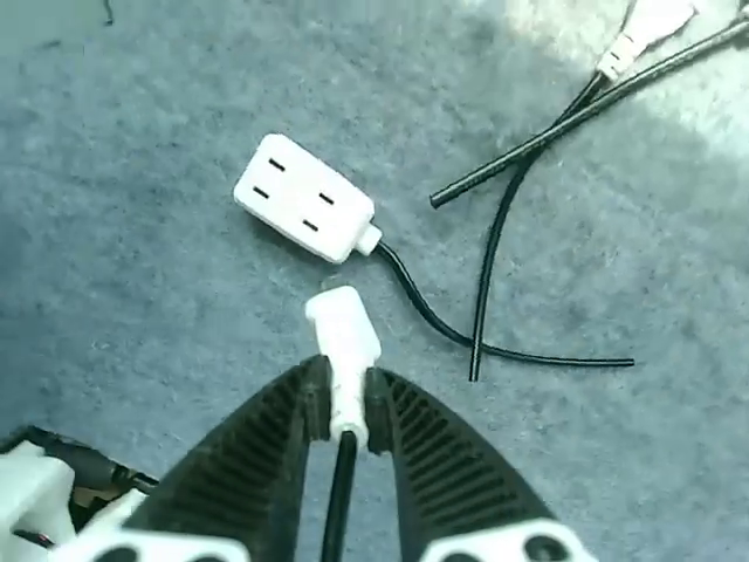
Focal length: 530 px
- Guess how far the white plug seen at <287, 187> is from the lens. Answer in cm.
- The depth is 19.9 cm.
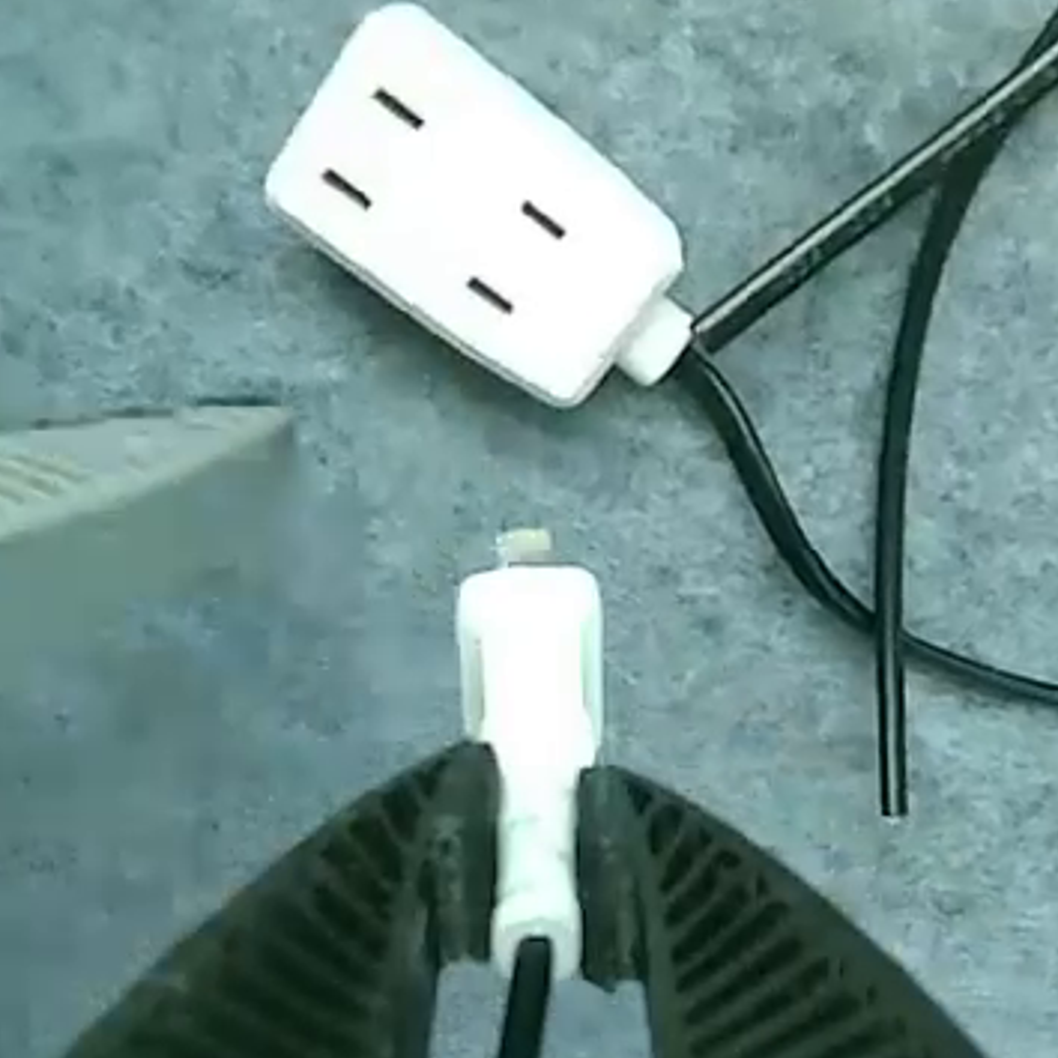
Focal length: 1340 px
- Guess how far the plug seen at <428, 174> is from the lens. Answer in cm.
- The depth is 17.0 cm.
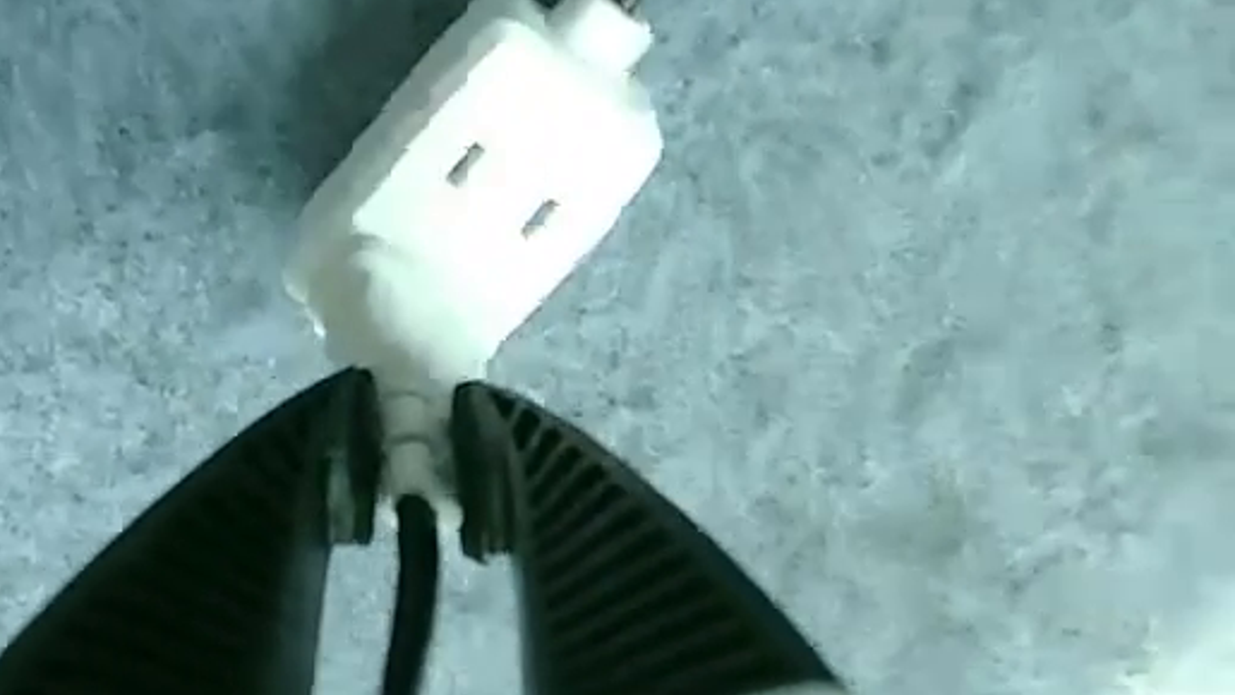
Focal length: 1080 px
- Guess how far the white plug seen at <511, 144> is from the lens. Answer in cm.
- The depth is 12.3 cm.
